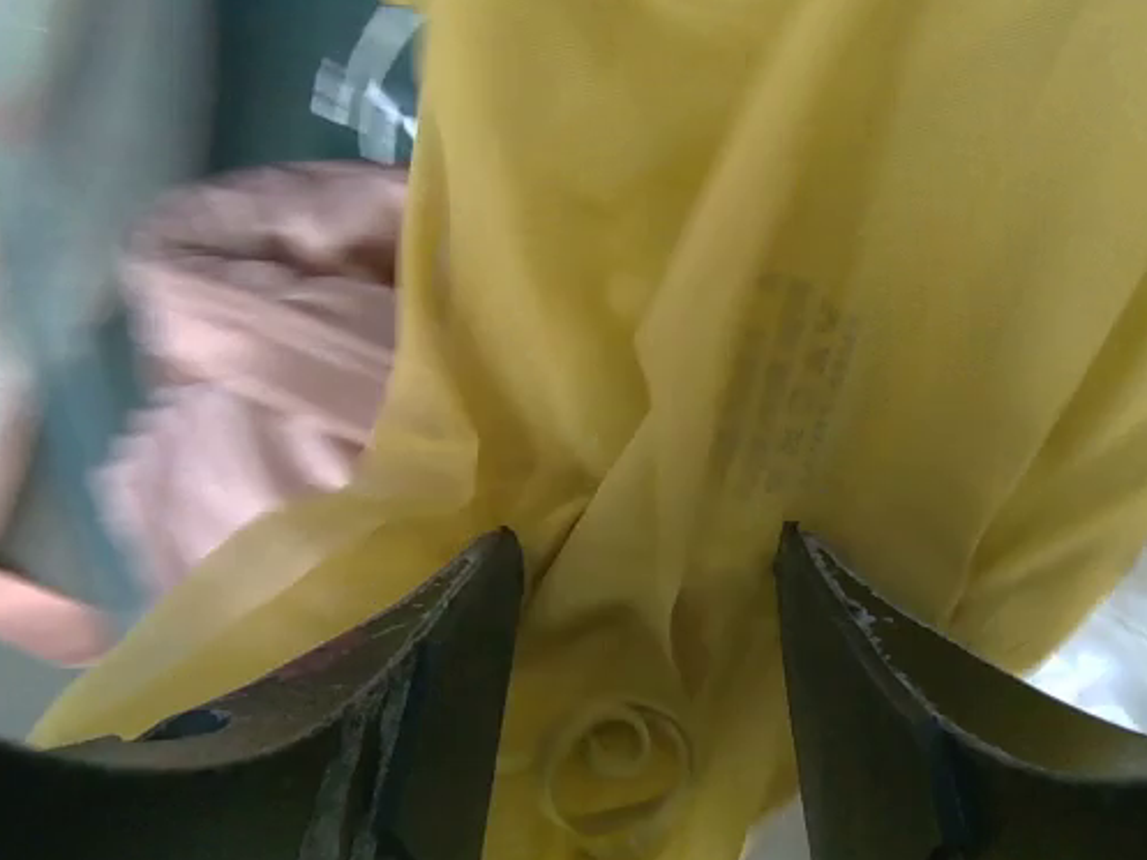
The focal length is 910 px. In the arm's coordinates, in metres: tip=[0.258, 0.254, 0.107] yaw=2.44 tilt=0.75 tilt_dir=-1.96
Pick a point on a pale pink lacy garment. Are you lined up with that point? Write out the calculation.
Pale pink lacy garment: at (259, 280)
Where the gripper would land if lowered straight down: (648, 549)
Error right in the image: about -0.064 m
Error up in the image: about 0.044 m
Image right, in the arm's axes = (cos(yaw), sin(yaw)) = (cos(2.44), sin(2.44)) = (-0.764, 0.645)
Image up, in the arm's axes = (-sin(yaw), cos(yaw)) = (-0.645, -0.764)
Move = error right * image right + error up * image up = -0.064 * (-0.764, 0.645) + 0.044 * (-0.645, -0.764) = (0.021, -0.075) m
Target = tip + move = (0.258, 0.254) + (0.021, -0.075) = (0.279, 0.179) m
Distance to move = sqrt(0.021^2 + (-0.075)^2) = 0.078 m
Lined up (within 0.02 m)? 0.078 >= 0.02, so no
